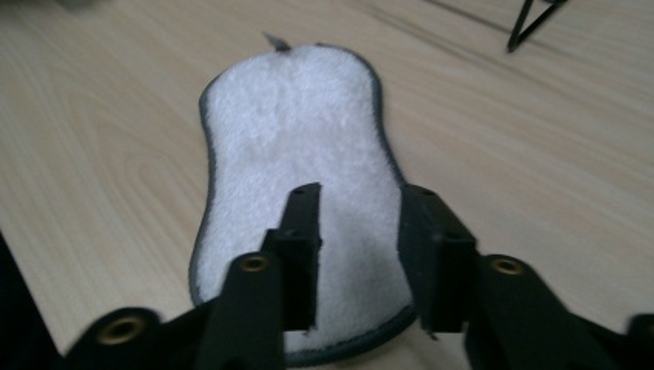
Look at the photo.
How far away does point [162, 238] sit from the point where this was shot?

It's roughly 15.9 centimetres from the lens.

What depth would a depth sensor at the camera report for point [195, 79]?

It's about 21.7 centimetres away.

Could you estimate how far point [96, 17] is from the camera?

Roughly 27.2 centimetres.

Is the distance from the camera to point [437, 222] smaller than the distance from the camera to point [192, 242]?

Yes

What is the distance between point [162, 238] and point [192, 242], measured point to point?

Best guess: 1.6 centimetres.

Looking at this photo, what's the depth of point [145, 215]?

The depth is 16.7 centimetres.

